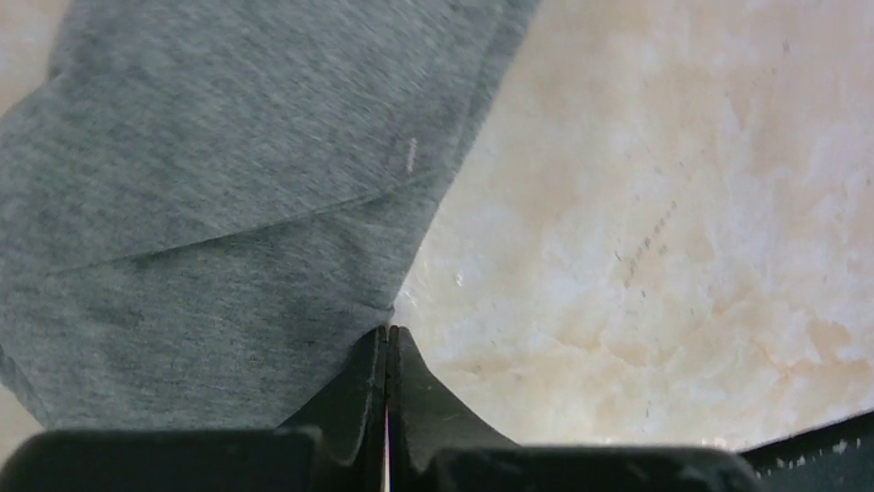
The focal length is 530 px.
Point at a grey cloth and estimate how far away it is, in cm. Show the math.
Location: (170, 252)
Edges: (44, 83), (413, 257)
Size in the image = sqrt((413 - 44)^2 + (257 - 83)^2) = 408 px
Actual size ≈ 9.6 cm
Depth = focal length * actual size / size in the image = 530 * 9.6 / 408 = 12.5 cm
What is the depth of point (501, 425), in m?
0.176
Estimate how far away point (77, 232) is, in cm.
12.1
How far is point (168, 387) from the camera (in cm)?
13.9
